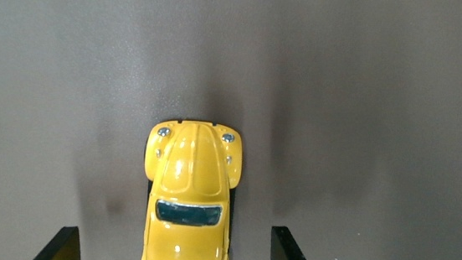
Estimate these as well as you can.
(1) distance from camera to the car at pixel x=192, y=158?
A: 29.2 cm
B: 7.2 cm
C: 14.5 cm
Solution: C: 14.5 cm
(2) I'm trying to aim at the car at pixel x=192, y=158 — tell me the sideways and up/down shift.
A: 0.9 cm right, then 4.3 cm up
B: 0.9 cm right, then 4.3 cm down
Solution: A: 0.9 cm right, then 4.3 cm up
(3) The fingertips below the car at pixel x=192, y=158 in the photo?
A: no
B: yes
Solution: B: yes
